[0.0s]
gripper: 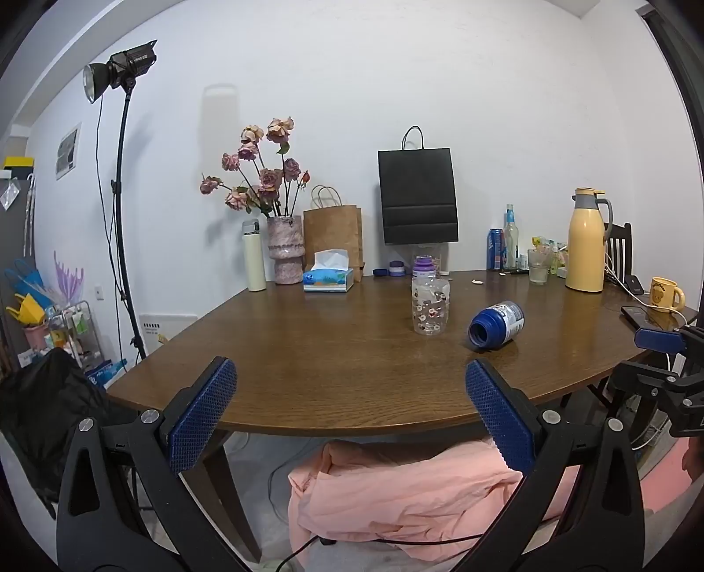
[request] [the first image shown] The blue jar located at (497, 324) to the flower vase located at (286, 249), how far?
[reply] roughly 72.9 centimeters
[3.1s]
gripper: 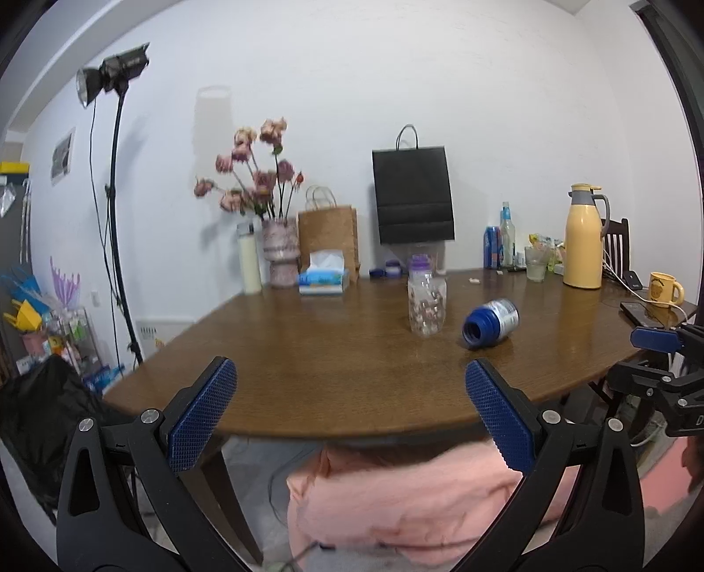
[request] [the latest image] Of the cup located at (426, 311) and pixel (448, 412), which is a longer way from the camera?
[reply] the cup located at (426, 311)
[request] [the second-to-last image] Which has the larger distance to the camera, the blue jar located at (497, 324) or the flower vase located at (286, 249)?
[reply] the flower vase
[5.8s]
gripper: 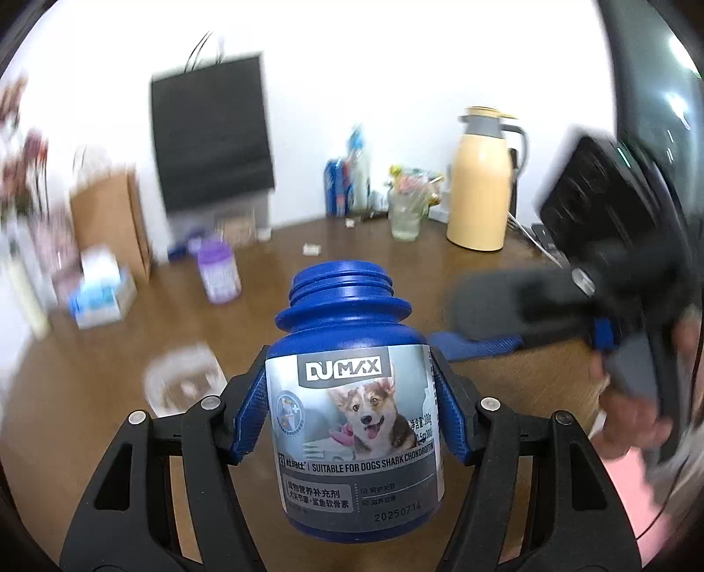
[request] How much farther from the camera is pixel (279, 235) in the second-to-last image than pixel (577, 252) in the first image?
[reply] 29.7 centimeters
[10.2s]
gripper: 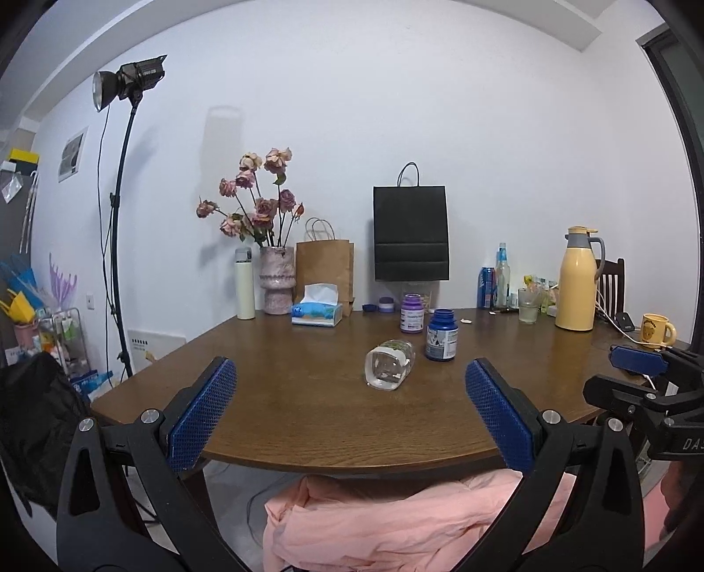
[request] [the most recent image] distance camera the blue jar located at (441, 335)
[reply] roughly 50.6 centimeters
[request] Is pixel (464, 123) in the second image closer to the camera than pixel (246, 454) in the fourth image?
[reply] no
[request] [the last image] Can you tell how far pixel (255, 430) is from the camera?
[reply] roughly 28.6 centimeters
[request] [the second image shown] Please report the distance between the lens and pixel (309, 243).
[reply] roughly 96.2 centimeters
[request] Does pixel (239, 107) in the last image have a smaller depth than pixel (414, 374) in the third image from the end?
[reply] no
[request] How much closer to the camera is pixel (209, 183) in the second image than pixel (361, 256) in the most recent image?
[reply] 20.6 centimeters
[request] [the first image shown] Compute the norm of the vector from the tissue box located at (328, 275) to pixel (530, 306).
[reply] roughly 56.4 centimeters
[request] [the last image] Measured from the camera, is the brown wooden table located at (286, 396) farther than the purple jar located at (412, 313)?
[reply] no
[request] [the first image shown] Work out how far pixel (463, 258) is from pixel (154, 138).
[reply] roughly 154.3 centimeters
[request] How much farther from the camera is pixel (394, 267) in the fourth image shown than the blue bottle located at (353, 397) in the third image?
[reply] 83.3 centimeters
